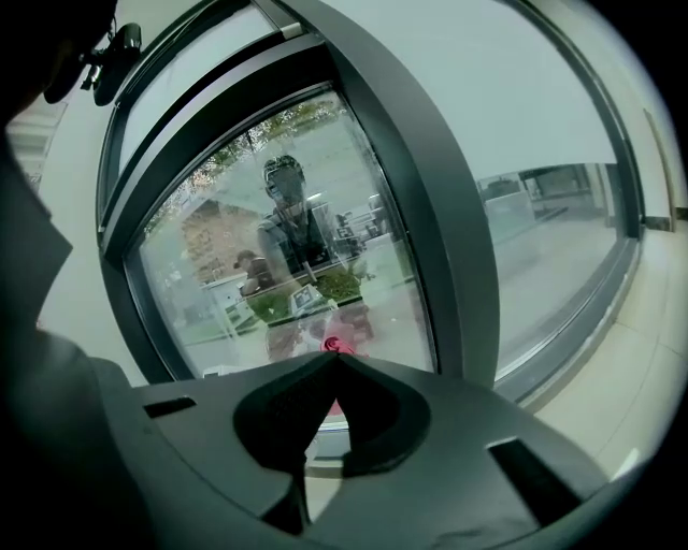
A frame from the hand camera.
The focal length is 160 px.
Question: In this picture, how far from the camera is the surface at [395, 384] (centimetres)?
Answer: 6.3cm

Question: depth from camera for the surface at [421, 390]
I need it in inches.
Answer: 2.2in

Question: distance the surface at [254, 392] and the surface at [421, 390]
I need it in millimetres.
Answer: 69mm

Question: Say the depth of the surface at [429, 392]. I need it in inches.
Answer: 2.1in

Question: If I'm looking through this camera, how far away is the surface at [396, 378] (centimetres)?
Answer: 6.7cm

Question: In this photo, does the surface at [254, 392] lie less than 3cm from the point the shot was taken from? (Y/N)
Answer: N

